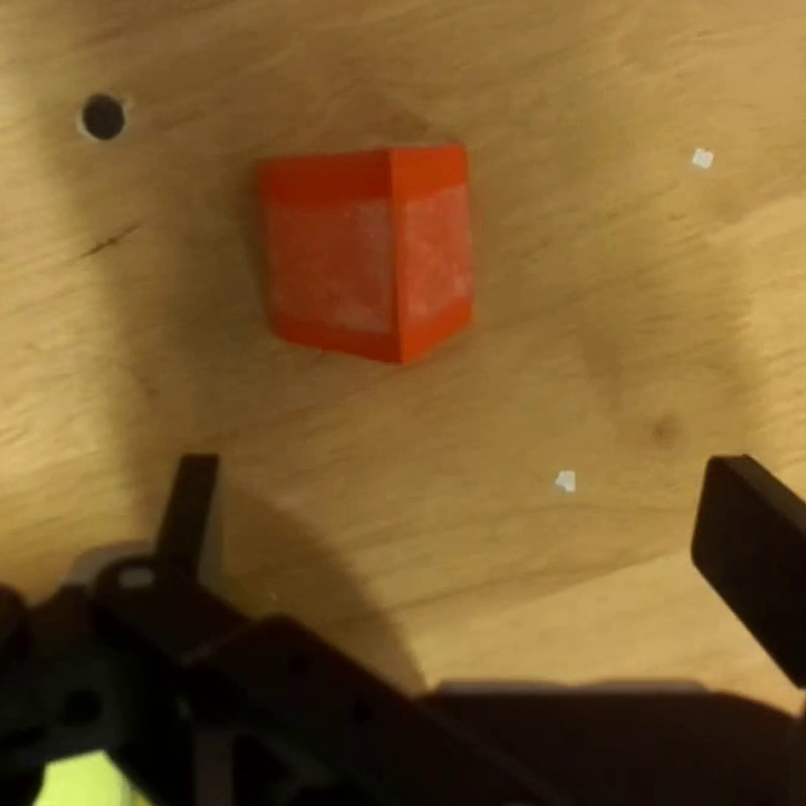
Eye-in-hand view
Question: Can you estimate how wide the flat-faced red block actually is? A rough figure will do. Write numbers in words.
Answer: Four centimetres.

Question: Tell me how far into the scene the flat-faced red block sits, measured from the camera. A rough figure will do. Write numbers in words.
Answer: Seventeen centimetres.

